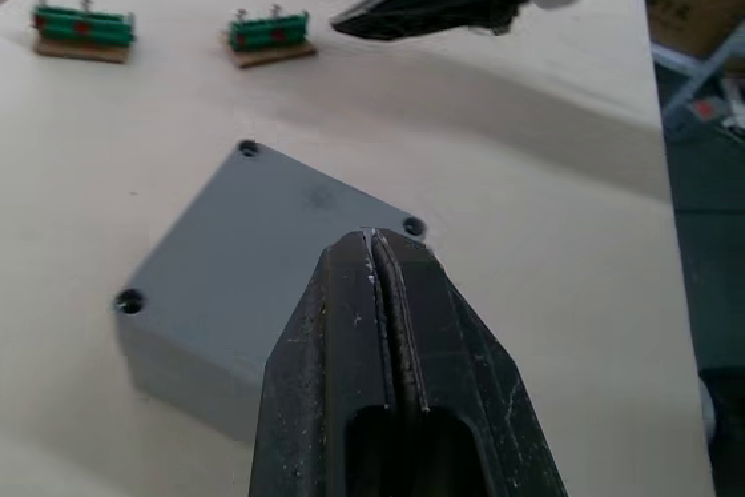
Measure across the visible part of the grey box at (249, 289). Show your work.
Actual size ~ 9.3 cm
Opposite edges: (162, 399), (337, 181)
Size in pixels = sqrt((337 - 162)**2 + (399 - 181)**2) = 280 px
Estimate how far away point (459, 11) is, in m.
0.244
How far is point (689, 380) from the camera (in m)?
0.238
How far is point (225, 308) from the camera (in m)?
0.146
